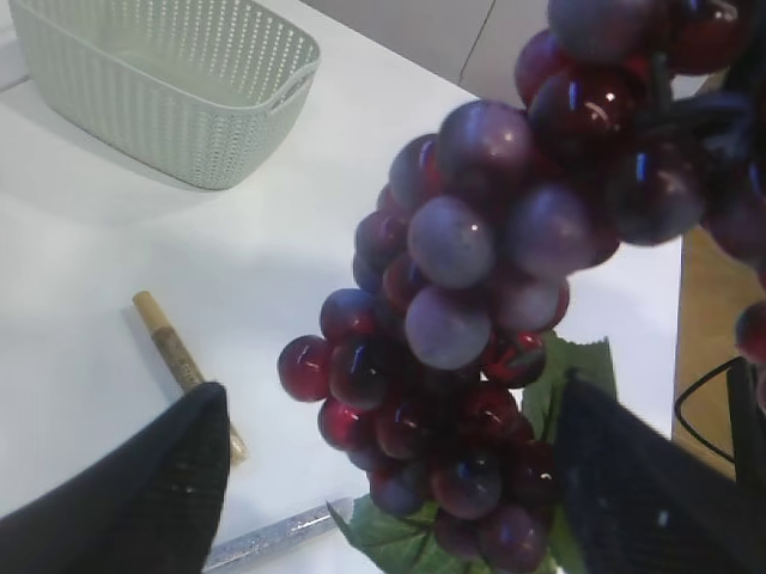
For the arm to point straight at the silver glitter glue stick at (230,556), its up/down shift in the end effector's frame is 0.172 m down.
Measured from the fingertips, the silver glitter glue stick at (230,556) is 0.228 m away.
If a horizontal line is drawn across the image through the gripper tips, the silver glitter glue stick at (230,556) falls below it.
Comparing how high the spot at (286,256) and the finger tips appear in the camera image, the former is higher.
